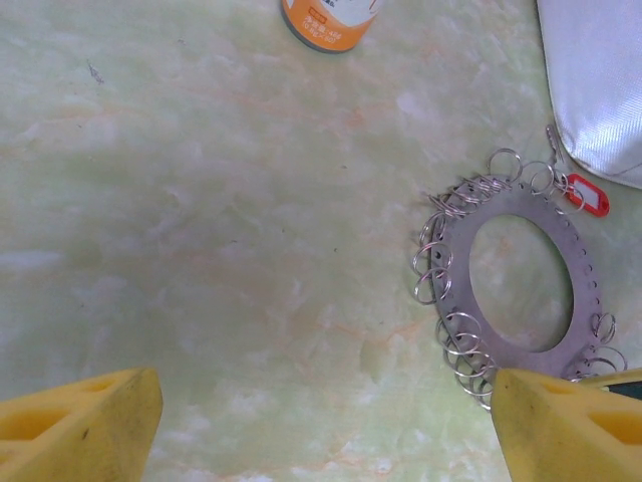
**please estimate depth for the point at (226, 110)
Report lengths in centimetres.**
19.6 cm from the camera.

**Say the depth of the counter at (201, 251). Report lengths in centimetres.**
17.3 cm or so.

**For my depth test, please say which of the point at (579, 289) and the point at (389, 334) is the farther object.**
The point at (579, 289) is further.

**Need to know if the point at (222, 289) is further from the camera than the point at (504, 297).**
No.

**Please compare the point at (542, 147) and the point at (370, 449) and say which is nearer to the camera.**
It looks like the point at (370, 449) is nearer.

